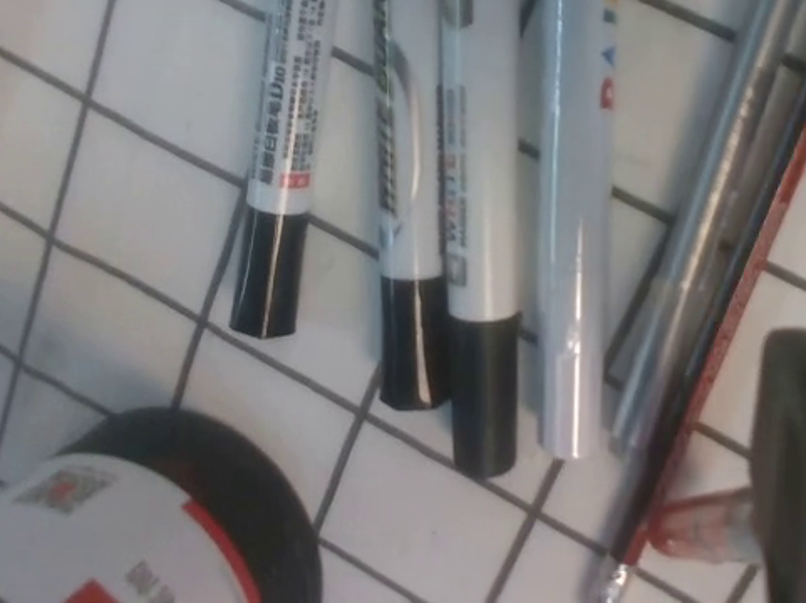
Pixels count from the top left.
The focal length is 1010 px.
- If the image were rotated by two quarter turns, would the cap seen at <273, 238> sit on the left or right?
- right
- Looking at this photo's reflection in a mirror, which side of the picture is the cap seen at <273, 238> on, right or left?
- right
